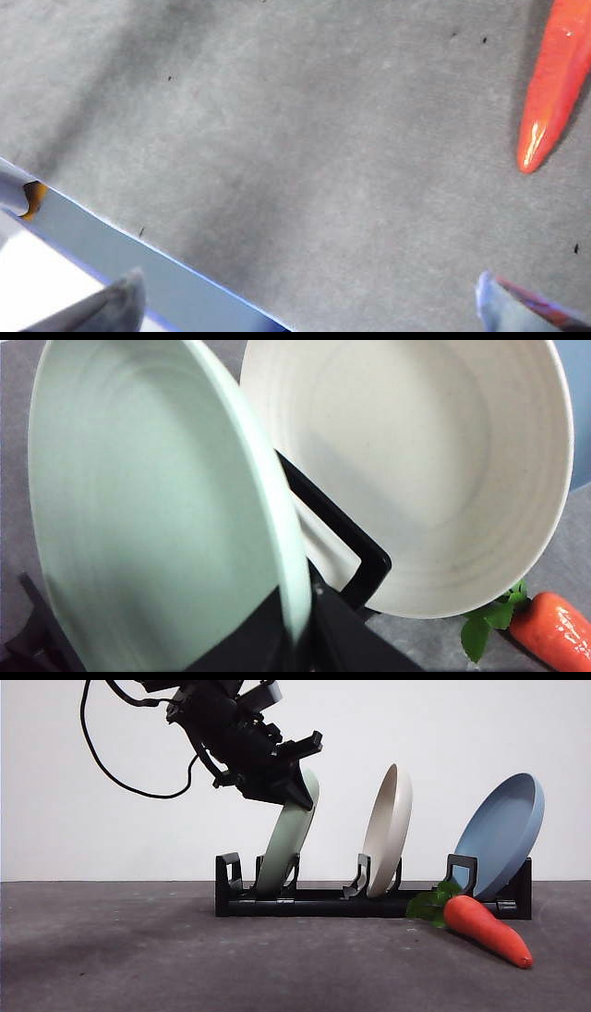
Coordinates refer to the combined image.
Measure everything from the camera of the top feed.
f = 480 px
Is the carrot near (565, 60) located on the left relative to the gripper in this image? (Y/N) N
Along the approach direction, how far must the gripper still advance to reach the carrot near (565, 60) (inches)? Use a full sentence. The carrot near (565, 60) lies ahead of the gripper tips, along the gripper axis, by 7.8in.
